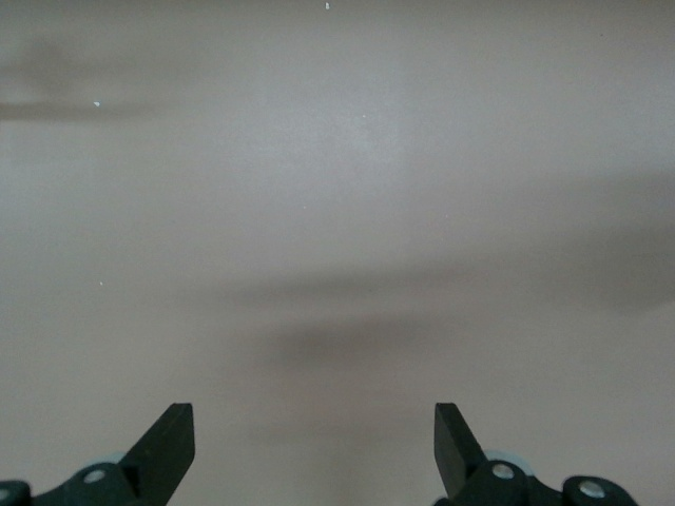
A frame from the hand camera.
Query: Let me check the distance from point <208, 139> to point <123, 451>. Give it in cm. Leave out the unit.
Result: 48.8
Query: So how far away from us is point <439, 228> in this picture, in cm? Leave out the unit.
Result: 56.3
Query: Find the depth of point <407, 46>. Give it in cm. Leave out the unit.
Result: 52.3
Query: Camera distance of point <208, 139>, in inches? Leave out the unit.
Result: 21.4
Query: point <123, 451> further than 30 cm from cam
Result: yes
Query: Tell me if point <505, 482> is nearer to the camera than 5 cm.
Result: no
